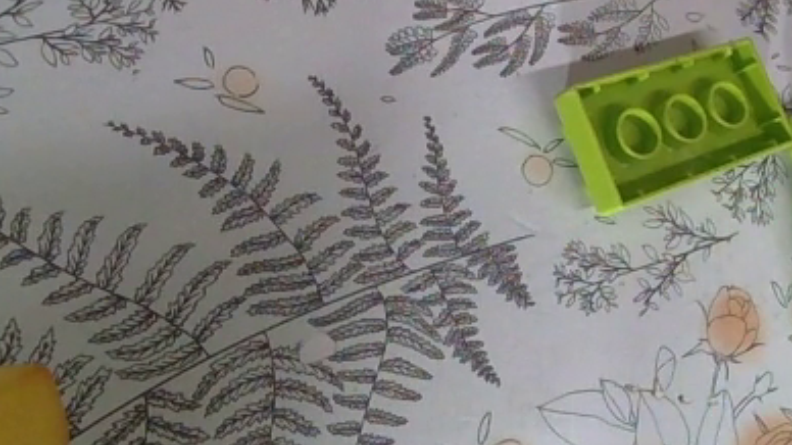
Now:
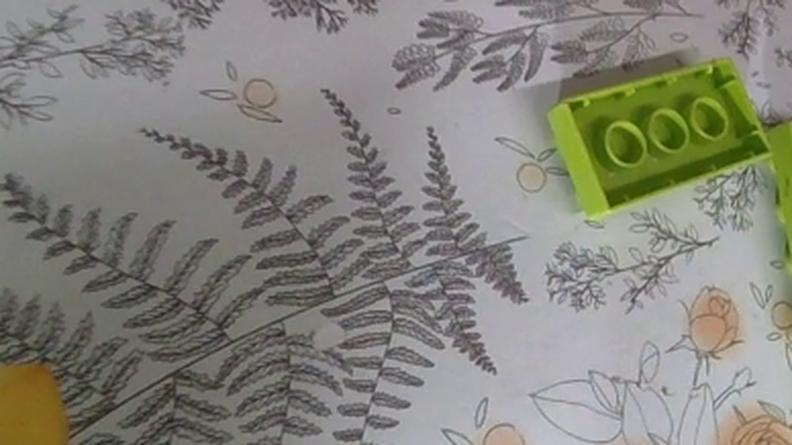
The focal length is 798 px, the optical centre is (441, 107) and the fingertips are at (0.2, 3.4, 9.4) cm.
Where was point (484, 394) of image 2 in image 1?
[487, 408]
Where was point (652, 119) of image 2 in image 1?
[667, 106]
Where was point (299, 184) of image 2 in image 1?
[283, 181]
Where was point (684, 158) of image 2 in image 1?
[702, 147]
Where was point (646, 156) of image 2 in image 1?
[661, 146]
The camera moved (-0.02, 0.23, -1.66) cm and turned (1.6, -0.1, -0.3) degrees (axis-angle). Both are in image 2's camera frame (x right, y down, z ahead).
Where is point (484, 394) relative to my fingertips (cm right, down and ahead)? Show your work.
Same point in image 1: (487, 408)
Lens distortion: small
With the camera's turn undone = (487, 408) rotated by (-1.6, 0.1, 0.3) degrees = (487, 434)
Parallax in y = 434 − 394 = 40 px
Pixels from centre = 434 − 107 = 327 px
Depth = (focal length × move down − pixels from centre × move ahead) ÷ parallax = (798 × 0.23 − 327 × (-1.66)) ÷ 40 = (183.54 − (-542.82)) ÷ 40 = 726.36 ÷ 40 = 18.2 cm
Right of the camera = (x − centre x) × depth ÷ focal length = (484 − 441) × 18.2 ÷ 798 = 1.0 cm
Down from the camera = (y − centre y) × depth ÷ focal length = (394 − 107) × 18.2 ÷ 798 = 6.5 cm
Offset = (right, down, depth) − fingertips = (1.0, 6.5, 18.2) − (0.2, 3.4, 9.4) = (0.8, 3.1, 8.8) cm
If I closed now, would that point be between the fingertips? no
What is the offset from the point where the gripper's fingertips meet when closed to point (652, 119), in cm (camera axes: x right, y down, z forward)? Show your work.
Same point in image 1: (667, 106)
Lens distortion: small
With the camera's turn undone = (667, 106) rotated by (-1.6, 0.1, 0.3) degrees = (669, 129)
Parallax in x = 669 − 652 = 17 px
Pixels from centre = 669 − 441 = 228 px
Depth = (focal length × move right − pixels from centre × move ahead) ÷ parallax = (798 × (-0.02) − 228 × (-1.66)) ÷ 17 = (-15.96 − (-378.48)) ÷ 17 = 362.52 ÷ 17 = 21.3 cm
Right of the camera = (x − centre x) × depth ÷ focal length = (652 − 441) × 21.3 ÷ 798 = 5.6 cm
Down from the camera = (y − centre y) × depth ÷ focal length = (119 − 107) × 21.3 ÷ 798 = 0.3 cm
Offset = (right, down, depth) − fingertips = (5.6, 0.3, 21.3) − (0.2, 3.4, 9.4) = (5.4, -3.1, 11.9) cm
If I closed now, would that point be between the fingertips? no
